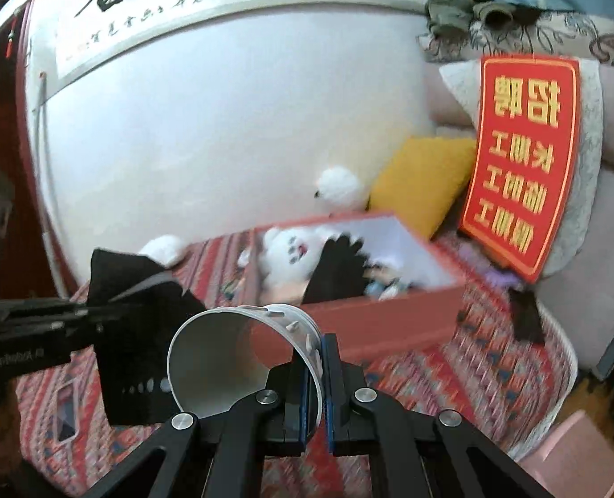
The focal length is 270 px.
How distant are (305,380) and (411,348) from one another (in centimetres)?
38.1

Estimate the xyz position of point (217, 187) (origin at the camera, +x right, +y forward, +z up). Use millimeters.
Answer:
(-317, 935, 222)

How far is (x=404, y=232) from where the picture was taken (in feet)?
1.886

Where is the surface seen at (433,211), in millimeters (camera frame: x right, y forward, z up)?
(358, 726, 111)

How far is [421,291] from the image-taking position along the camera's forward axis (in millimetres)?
357

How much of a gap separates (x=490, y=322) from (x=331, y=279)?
1.041 ft

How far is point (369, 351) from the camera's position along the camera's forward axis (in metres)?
0.399

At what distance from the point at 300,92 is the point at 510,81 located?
2.169 ft

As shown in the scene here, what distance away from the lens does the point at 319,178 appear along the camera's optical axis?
96.9 cm

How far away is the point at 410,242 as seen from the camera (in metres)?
0.549

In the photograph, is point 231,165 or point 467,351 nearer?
point 467,351

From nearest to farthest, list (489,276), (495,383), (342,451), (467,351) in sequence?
(342,451) → (495,383) → (467,351) → (489,276)

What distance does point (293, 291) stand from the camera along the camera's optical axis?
0.506 metres

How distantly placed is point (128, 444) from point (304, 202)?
0.897 metres

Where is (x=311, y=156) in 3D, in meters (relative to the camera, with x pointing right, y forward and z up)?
(0.013, 0.934, 0.326)

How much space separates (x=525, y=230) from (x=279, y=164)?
2.560 ft

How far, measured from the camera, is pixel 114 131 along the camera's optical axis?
785mm

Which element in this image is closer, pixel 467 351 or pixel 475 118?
pixel 467 351

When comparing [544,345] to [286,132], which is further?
[286,132]

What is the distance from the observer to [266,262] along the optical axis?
0.557 metres

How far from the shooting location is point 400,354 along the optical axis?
0.403 metres

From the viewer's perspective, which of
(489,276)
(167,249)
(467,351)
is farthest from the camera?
(167,249)

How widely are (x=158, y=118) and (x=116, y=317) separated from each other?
3.076 ft
